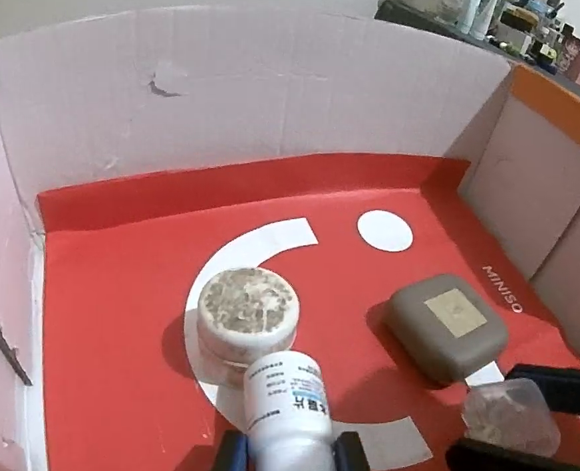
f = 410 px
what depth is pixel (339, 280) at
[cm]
19
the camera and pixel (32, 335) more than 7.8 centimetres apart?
yes
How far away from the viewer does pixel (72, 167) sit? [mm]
172
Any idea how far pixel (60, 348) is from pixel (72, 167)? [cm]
8
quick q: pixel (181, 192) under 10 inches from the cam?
yes
